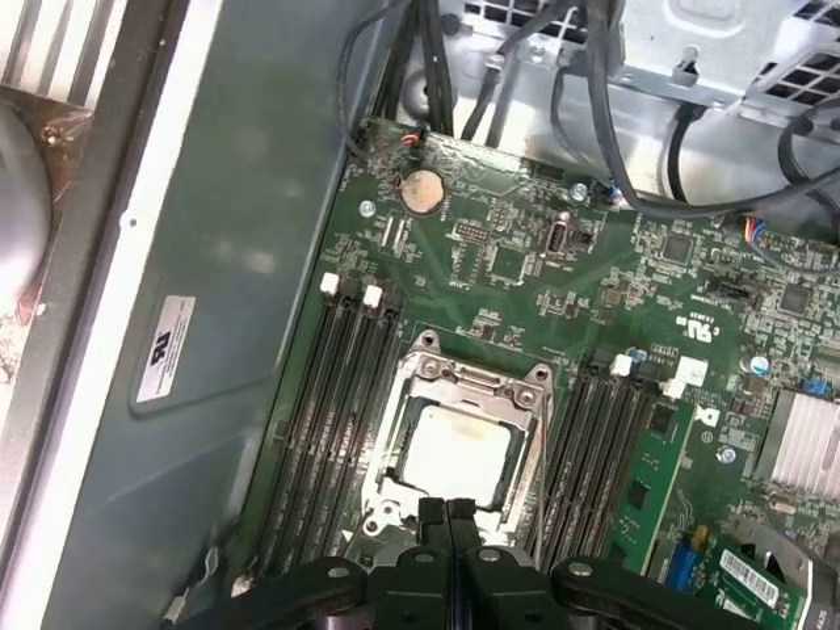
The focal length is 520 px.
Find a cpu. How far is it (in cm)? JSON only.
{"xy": [460, 453], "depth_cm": 23.9}
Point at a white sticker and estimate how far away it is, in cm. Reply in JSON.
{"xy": [166, 347], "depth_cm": 14.3}
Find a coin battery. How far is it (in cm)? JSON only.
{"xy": [420, 193], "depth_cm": 24.4}
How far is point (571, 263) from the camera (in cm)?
24.5
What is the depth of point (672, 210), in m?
0.234
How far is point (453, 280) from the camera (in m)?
0.248
